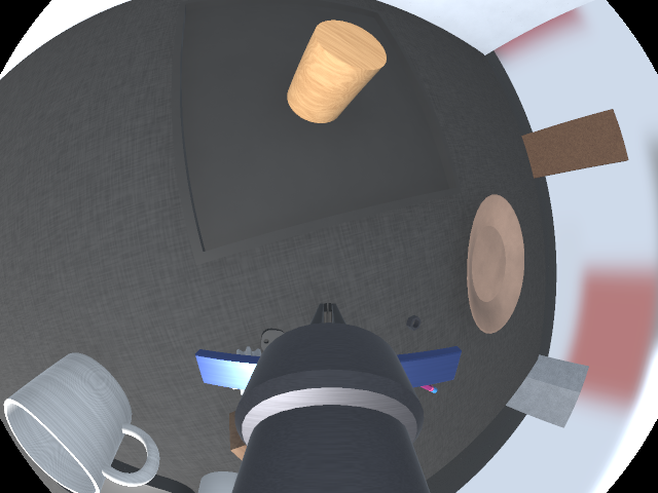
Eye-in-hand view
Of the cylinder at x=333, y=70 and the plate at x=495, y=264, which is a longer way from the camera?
Probably the plate.
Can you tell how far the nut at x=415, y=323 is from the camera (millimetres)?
210mm.
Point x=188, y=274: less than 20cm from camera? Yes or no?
yes
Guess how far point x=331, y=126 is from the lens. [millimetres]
It's roughly 180mm from the lens.
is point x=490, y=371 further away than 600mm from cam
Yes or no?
no
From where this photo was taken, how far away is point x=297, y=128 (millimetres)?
About 168mm from the camera.
